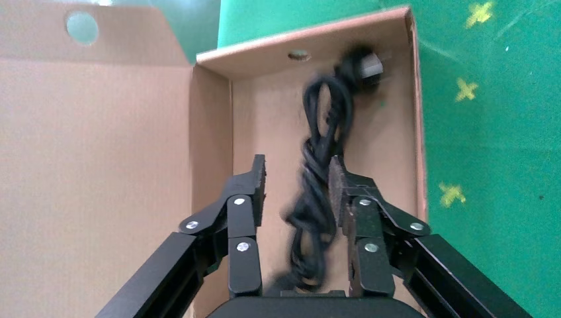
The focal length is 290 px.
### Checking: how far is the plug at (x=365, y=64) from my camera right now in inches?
7.9 inches

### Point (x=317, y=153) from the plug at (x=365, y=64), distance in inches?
2.8 inches

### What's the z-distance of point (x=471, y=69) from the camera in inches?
7.5 inches

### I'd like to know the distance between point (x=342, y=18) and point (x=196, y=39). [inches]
6.6 inches

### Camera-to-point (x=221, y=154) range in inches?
10.6 inches

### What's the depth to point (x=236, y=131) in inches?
11.1 inches

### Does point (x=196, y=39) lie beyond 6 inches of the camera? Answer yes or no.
yes

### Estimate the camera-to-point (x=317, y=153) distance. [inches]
8.2 inches

